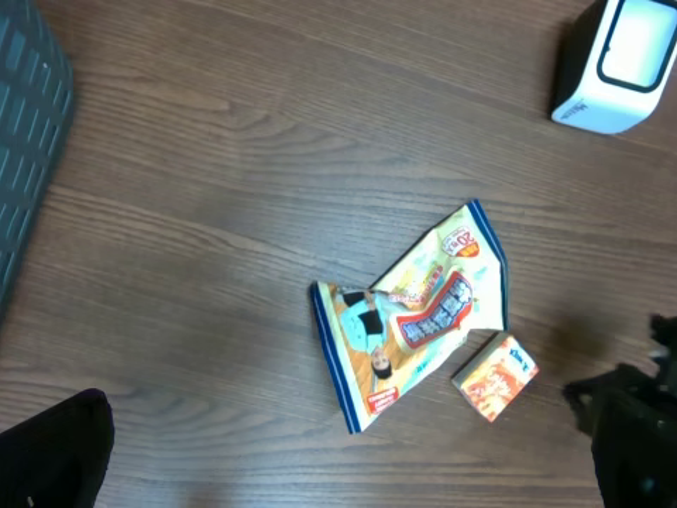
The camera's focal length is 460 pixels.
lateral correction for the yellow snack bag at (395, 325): right
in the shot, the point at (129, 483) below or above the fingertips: below
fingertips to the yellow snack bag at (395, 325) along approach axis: 279 mm
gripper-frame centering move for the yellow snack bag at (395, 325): right 45 mm, then down 171 mm
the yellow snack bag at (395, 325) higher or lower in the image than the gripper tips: higher
